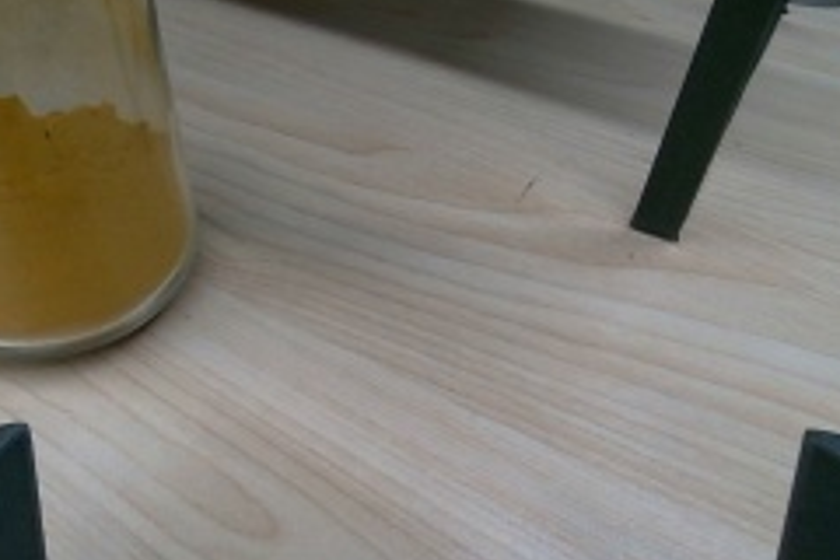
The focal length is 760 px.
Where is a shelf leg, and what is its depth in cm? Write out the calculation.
Location: (708, 110)
Opposite edges: (681, 88), (737, 111)
Size in pixels = √((737 − 681)² + (111 − 88)²) = 61 px
Real size ≈ 1.2 cm
Depth = focal length × real size / size in pixels = 760 × 1.2 / 61 = 15.0 cm
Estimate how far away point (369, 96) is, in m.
0.204
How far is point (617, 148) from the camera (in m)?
0.193
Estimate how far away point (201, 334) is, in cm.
14.3
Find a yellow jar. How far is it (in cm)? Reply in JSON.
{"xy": [8, 169], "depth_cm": 11.1}
